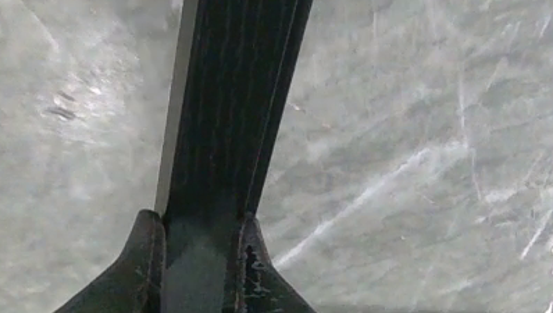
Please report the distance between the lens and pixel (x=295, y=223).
Approximately 20.9 centimeters.
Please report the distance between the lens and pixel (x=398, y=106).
Approximately 18.5 centimeters.
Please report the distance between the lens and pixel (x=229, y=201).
Approximately 13.1 centimeters.
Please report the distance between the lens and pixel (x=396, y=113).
Approximately 18.7 centimeters.
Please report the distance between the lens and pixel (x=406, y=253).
Approximately 22.5 centimeters.
